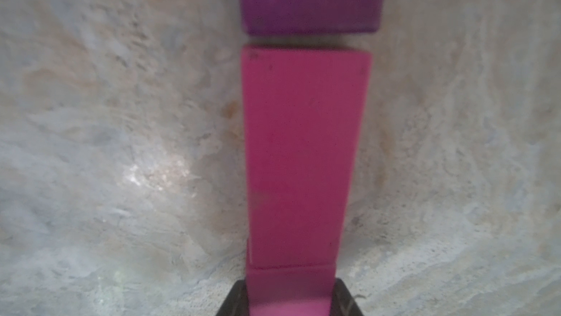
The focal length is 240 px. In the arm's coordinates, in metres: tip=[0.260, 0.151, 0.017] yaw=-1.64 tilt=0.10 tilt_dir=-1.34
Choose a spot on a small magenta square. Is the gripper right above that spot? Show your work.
Small magenta square: pixel (288, 300)
Going straight down, the gripper lands at: (290, 286)
Error right in the picture: about -0.001 m
Error up in the picture: about 0.004 m
Picture right, in the arm's axes = (cos(yaw), sin(yaw)) = (cos(-1.64), sin(-1.64)) = (-0.069, -0.998)
Picture up, in the arm's axes = (-sin(yaw), cos(yaw)) = (0.998, -0.069)
Move = error right * picture right + error up * picture up = -0.001 * (-0.069, -0.998) + 0.004 * (0.998, -0.069) = (0.004, 0.001) m
Target = tip + move = (0.260, 0.151) + (0.004, 0.001) = (0.264, 0.152) m
Length of the move = sqrt(0.004^2 + 0.001^2) = 0.004 m
Lined up (within 0.02 m)? 0.004 < 0.02, so yes
